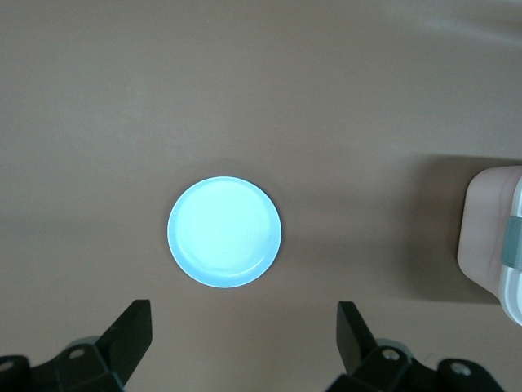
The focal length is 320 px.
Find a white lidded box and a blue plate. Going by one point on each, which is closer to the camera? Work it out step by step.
White lidded box: pixel (497, 236), depth ≈ 44.1 cm
Blue plate: pixel (226, 231), depth ≈ 53.5 cm
Depths: 44.1 < 53.5
Answer: white lidded box
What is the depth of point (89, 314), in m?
0.547
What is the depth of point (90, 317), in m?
0.547
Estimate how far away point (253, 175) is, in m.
0.528
